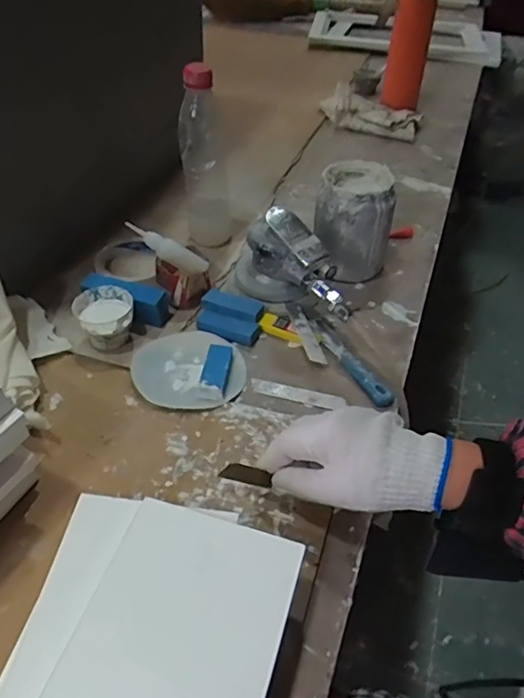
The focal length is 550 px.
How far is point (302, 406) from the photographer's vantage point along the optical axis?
1.790 feet

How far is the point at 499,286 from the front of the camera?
207.5cm

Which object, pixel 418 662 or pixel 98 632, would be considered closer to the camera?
pixel 98 632

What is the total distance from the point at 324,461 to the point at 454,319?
5.667ft

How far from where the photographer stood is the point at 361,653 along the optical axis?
3.695 feet

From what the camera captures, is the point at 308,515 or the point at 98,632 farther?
the point at 308,515

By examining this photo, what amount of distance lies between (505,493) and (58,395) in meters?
0.408

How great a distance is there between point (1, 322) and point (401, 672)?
1045 mm

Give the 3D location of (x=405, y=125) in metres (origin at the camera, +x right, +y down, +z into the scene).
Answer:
(0.275, -0.429, 1.047)

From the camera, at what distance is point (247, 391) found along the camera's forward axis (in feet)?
1.843

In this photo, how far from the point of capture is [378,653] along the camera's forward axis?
1144 millimetres

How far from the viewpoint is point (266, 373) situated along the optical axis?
23.00 inches

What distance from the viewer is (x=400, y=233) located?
0.800 m

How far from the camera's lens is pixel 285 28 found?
1.534 m

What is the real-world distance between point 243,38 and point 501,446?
113.9cm

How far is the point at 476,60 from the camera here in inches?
59.14

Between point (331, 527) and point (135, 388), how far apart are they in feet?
0.772

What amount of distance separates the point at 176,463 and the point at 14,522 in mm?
138

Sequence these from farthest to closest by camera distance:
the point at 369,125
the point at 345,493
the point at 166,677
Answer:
the point at 369,125 > the point at 345,493 > the point at 166,677

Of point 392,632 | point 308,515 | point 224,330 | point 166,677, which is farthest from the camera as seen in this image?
point 392,632

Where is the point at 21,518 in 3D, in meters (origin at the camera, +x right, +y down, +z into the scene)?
(-0.197, 0.139, 0.447)

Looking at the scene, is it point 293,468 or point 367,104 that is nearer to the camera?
point 293,468

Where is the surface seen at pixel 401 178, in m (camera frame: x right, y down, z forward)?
(0.234, -0.286, 0.917)
